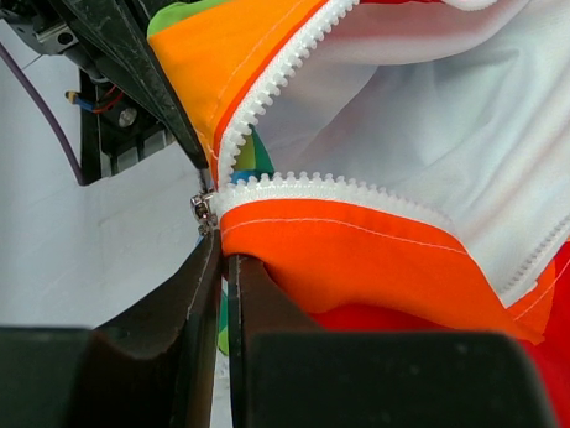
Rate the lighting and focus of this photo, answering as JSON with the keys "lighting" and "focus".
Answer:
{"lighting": "bright", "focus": "mostly sharp"}
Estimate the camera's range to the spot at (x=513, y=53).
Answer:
Approx. 26.6 centimeters.
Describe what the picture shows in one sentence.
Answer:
A dark gripper is at a partly open, brightly coloured fabric item with an orange border, chunky white zipper teeth and a white lining, against a pale surface.
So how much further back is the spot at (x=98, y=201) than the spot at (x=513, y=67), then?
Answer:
Approx. 13.8 centimeters.
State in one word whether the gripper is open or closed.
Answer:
Closed
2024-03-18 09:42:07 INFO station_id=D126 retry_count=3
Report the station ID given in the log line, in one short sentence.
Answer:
The station ID is D126.
